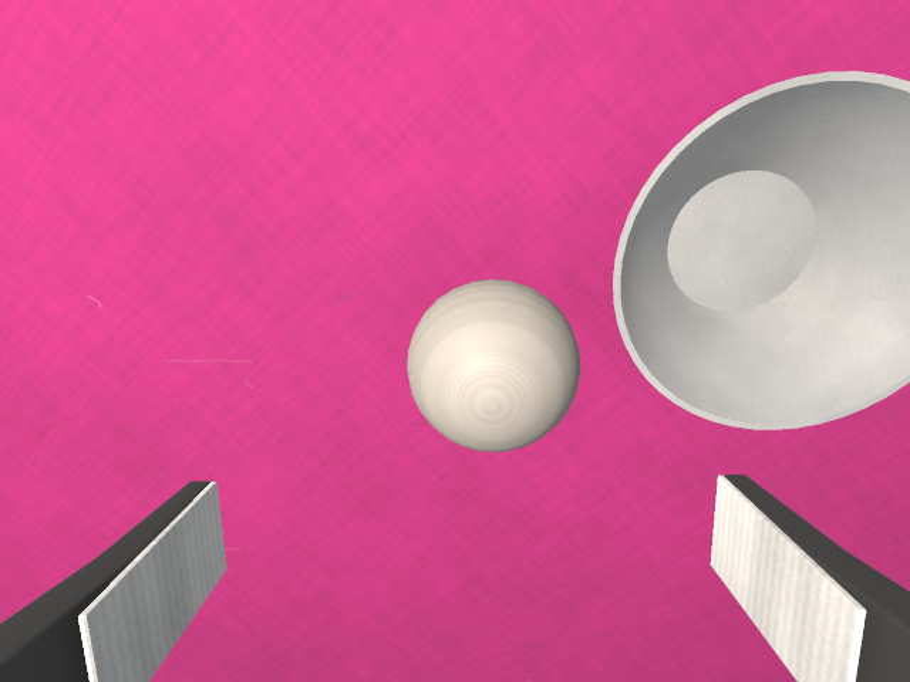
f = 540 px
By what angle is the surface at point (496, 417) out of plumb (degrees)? 81
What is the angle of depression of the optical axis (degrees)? 68
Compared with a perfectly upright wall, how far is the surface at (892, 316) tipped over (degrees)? 31
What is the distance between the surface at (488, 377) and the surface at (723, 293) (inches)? 4.1
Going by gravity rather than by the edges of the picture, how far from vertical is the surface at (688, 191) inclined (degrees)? 36
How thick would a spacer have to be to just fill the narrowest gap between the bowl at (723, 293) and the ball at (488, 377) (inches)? 0.7
